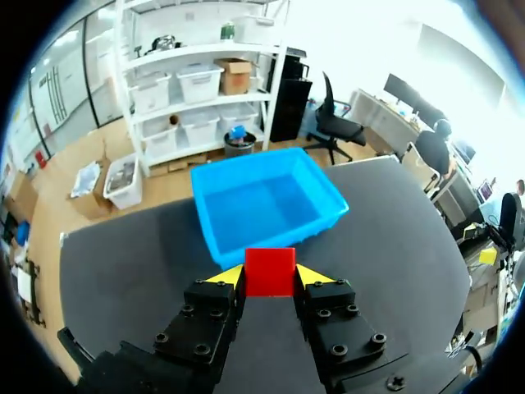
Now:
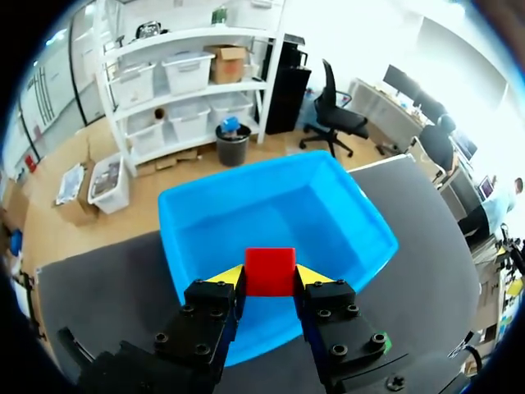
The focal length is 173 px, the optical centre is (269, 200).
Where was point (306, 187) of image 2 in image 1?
[289, 175]
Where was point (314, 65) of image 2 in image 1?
[314, 77]
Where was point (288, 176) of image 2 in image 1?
[274, 165]
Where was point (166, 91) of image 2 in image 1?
[181, 100]
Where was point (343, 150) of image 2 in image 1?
[343, 157]
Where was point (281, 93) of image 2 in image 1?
[284, 104]
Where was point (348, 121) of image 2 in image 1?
[345, 129]
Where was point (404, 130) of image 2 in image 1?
[403, 137]
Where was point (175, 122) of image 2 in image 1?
[188, 128]
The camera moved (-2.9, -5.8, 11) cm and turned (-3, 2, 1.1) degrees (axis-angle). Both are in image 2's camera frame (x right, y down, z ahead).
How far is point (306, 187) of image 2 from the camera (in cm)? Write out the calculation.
Same point in image 1: (289, 175)
Lens distortion: small
Corrected for the turn = (289, 175) rotated by (3, -2, -1.1) degrees = (282, 165)
Shift in x = 282 - 306 = -24 px
Pixels from centre = 282 - 269 = 13 px
Depth = (focal length · move right - pixels from centre · move ahead) / shift = (173 · (-2.9) - 13 · 11) / (-24) = (-501.7 - 143) / (-24) = -644.7 / (-24) = 26.9 cm
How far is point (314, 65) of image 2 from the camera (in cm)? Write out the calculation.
Same point in image 1: (314, 77)
Lens distortion: too large to triangulate
Estimated depth ≈ 143.2 cm
